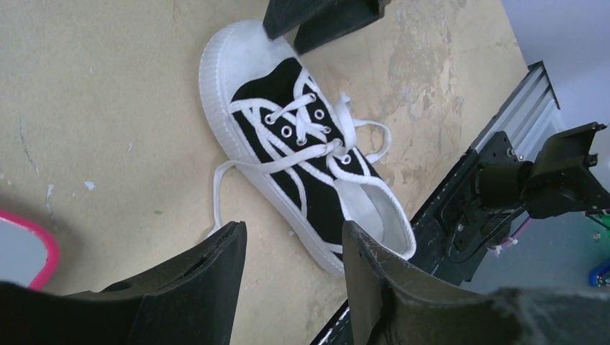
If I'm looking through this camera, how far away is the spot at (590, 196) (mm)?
302 millimetres.
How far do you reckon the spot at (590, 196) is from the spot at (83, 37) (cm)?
46.3 centimetres.
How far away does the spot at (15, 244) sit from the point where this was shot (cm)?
17.0 centimetres.
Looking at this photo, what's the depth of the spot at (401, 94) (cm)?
37.7 centimetres.
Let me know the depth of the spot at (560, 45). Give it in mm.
520 millimetres.
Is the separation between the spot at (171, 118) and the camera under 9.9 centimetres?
Nope.
